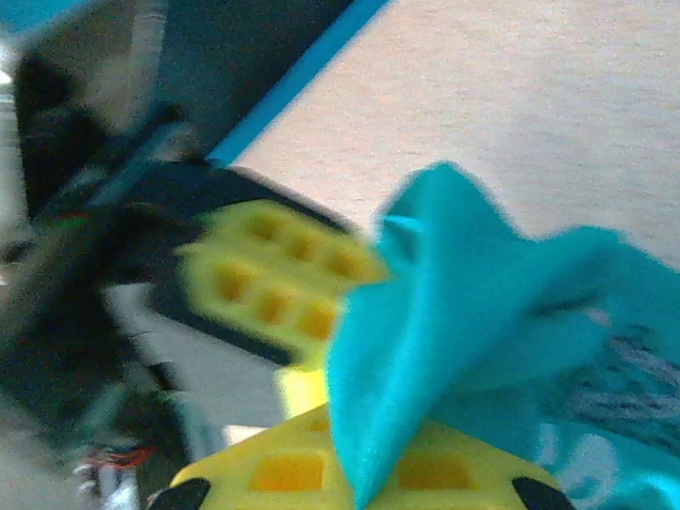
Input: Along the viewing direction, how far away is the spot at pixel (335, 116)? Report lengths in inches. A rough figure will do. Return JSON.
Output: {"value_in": 22}
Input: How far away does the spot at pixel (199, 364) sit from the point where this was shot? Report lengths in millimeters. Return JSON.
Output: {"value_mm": 115}
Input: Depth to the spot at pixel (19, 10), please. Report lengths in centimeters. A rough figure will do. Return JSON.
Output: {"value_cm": 8}
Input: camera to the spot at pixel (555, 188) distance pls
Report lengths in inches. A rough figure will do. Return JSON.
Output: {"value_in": 14}
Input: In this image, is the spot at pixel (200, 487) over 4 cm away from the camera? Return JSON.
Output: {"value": true}
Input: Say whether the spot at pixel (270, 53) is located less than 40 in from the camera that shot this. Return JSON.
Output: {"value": true}
